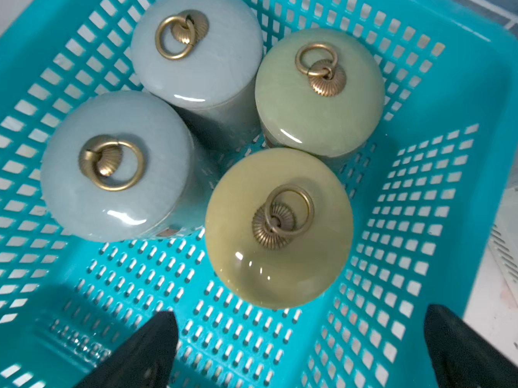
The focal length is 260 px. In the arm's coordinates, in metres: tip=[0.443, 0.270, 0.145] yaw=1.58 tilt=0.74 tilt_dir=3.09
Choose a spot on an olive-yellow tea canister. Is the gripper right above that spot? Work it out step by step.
Olive-yellow tea canister: pixel (277, 263)
Where the gripper would land: (289, 297)
Error right in the picture ≈ -0.007 m
Error up in the picture ≈ 0.015 m
Picture right, in the arm's axes = (cos(yaw), sin(yaw)) = (cos(1.58), sin(1.58)) = (-0.009, 1.000)
Picture up, in the arm's axes = (-sin(yaw), cos(yaw)) = (-1.000, -0.009)
Move = error right × picture right + error up × picture up = -0.007 × (-0.009, 1.000) + 0.015 × (-1.000, -0.009) = (-0.015, -0.007) m
Goal = tip + move = (0.443, 0.270) + (-0.015, -0.007) = (0.428, 0.263) m
Distance to move = √((-0.015)² + (-0.007)²) = 0.017 m
Lined up (within 0.02 m)? 0.017 < 0.02, so yes
